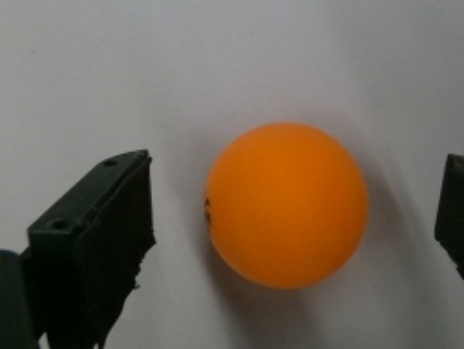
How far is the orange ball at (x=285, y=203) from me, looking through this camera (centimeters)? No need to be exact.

9 centimeters.

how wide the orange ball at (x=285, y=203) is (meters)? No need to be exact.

0.04 meters.

